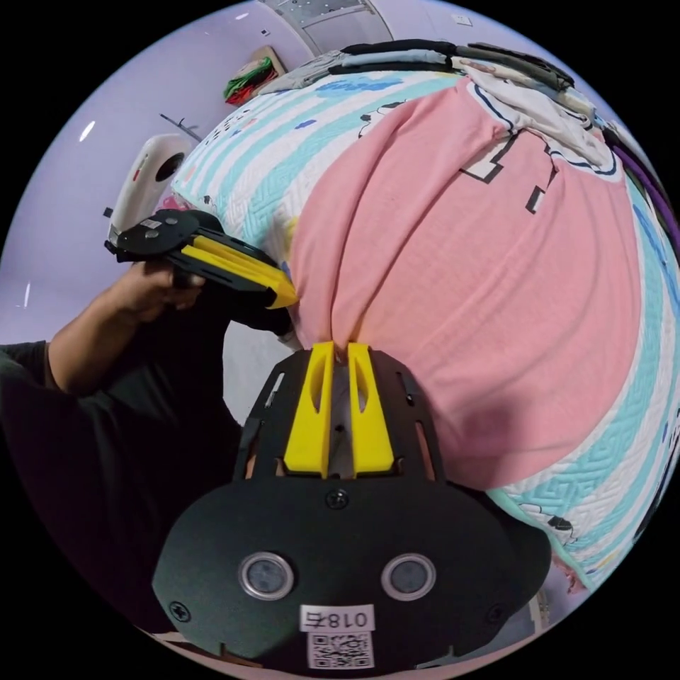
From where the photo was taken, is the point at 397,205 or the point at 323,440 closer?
the point at 323,440

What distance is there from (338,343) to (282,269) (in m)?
0.089

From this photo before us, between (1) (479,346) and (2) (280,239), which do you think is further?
(2) (280,239)

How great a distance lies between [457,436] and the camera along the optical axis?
0.101 metres

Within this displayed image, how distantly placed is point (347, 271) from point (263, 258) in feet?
0.301

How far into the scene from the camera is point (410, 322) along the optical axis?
0.350 ft

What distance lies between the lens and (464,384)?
3.66 inches

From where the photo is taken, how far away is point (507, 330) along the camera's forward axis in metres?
0.078

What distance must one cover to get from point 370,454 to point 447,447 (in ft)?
0.249

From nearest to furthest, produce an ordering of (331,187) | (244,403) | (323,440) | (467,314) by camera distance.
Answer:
(323,440) < (467,314) < (331,187) < (244,403)

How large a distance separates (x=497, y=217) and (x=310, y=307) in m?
0.139

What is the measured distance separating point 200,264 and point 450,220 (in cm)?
17.2

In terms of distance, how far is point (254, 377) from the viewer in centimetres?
74.2

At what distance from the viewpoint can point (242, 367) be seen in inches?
30.51

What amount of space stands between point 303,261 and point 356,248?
0.049m

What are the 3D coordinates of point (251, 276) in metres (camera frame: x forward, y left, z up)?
(0.137, 0.069, 0.055)

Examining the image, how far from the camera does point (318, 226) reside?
12.7 cm

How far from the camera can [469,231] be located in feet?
0.276

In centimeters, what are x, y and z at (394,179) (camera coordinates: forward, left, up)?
(10.1, -3.4, 11.0)

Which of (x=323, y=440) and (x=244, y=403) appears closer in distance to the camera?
(x=323, y=440)

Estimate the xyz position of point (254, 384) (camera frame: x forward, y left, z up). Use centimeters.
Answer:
(74.0, 34.8, -14.3)

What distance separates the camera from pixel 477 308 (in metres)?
0.084

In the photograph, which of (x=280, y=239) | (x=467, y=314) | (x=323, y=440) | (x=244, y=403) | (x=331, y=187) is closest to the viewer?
(x=323, y=440)
